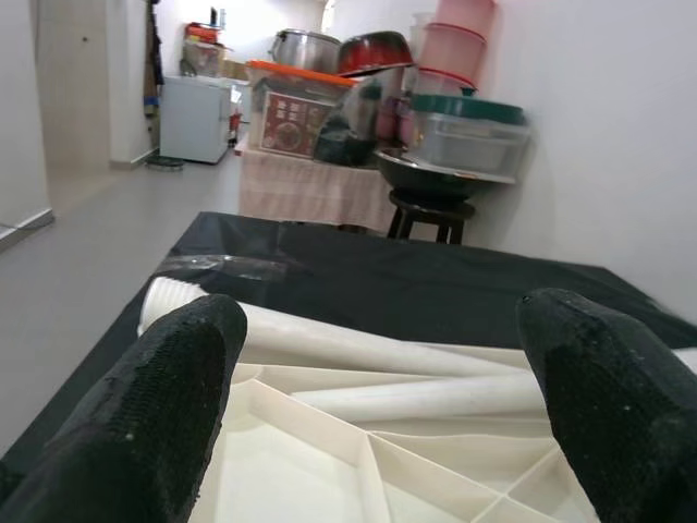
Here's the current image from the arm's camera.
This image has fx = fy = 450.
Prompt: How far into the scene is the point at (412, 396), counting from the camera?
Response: 0.369 m

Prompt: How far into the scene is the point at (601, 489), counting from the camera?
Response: 0.072 m

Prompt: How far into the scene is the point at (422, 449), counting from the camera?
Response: 0.333 m

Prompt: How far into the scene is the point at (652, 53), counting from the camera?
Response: 0.883 m

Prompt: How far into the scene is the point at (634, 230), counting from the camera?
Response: 0.891 m

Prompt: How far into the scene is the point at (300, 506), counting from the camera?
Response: 0.293 m

